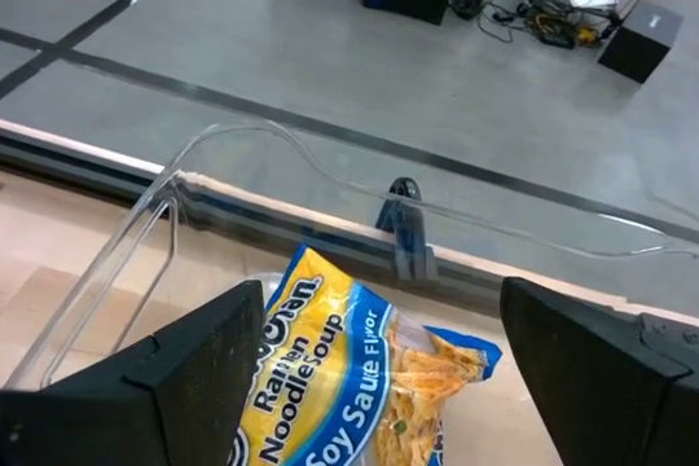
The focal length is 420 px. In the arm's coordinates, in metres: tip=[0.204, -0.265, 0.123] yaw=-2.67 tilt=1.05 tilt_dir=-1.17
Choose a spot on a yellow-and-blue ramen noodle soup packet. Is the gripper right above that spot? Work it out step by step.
Yellow-and-blue ramen noodle soup packet: at (328, 376)
Going straight down, the gripper lands at: (354, 399)
Error right in the image ~ -0.011 m
Error up in the image ~ 0.009 m
Image right, in the arm's axes = (cos(yaw), sin(yaw)) = (cos(-2.67), sin(-2.67)) = (-0.891, -0.454)
Image up, in the arm's axes = (-sin(yaw), cos(yaw)) = (0.454, -0.891)
Move = error right * image right + error up * image up = -0.011 * (-0.891, -0.454) + 0.009 * (0.454, -0.891) = (0.014, -0.003) m
Goal = tip + move = (0.204, -0.265) + (0.014, -0.003) = (0.218, -0.268) m
Length of the move = sqrt(0.014**2 + (-0.003)**2) = 0.014 m
Lined up (within 0.02 m)? 0.014 < 0.02, so yes
